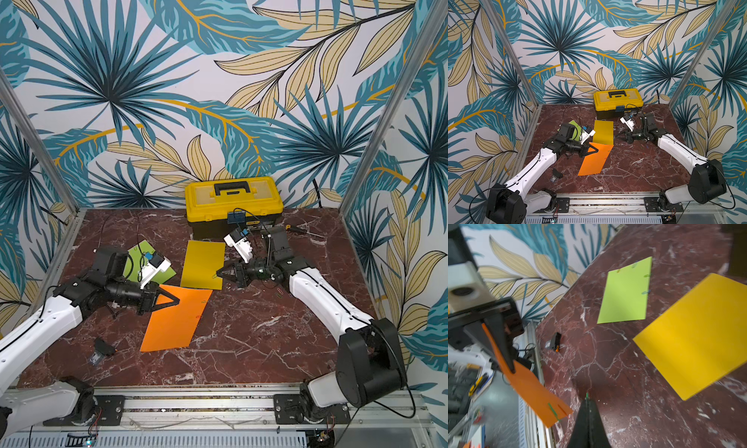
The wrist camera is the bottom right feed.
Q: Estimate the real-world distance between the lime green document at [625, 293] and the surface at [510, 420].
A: 22.9 in
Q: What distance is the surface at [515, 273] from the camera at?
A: 21.7 in
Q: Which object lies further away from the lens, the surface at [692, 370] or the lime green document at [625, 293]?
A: the lime green document at [625, 293]
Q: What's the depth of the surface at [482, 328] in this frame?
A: 6.2 in
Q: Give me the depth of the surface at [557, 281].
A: 26.0 in
